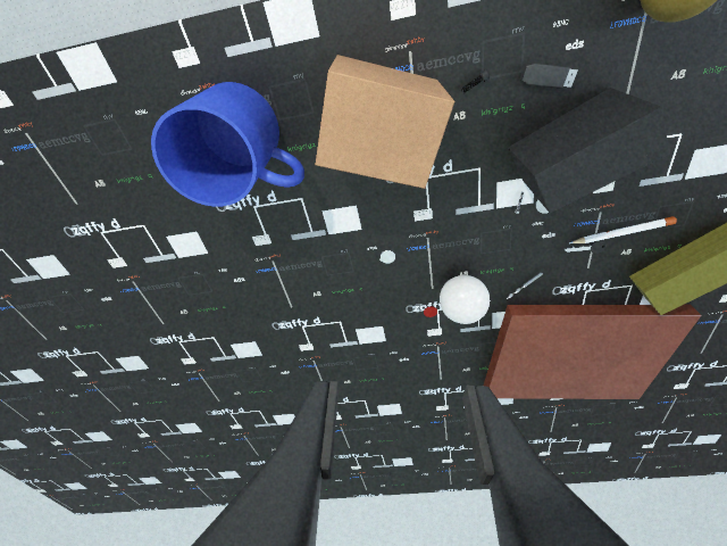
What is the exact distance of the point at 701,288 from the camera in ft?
1.457

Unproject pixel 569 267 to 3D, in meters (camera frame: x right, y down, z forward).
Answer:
(0.266, -0.007, 0.470)

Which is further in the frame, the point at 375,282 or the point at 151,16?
the point at 151,16

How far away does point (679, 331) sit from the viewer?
50.4 centimetres

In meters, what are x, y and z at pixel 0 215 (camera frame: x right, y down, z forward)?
(-0.435, -0.069, 0.436)

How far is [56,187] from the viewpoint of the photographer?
0.413m

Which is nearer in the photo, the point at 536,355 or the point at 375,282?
the point at 375,282

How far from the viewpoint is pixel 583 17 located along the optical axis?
311 mm

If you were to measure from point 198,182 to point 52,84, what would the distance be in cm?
17.6

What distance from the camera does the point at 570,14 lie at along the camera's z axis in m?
0.310

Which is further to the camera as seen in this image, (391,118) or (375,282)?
(375,282)

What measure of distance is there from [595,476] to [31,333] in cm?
111.8

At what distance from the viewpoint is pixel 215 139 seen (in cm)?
37.4

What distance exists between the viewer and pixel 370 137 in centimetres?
28.5

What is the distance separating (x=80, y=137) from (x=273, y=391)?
18.03 inches

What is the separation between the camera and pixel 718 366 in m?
0.582

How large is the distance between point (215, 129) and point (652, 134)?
392mm
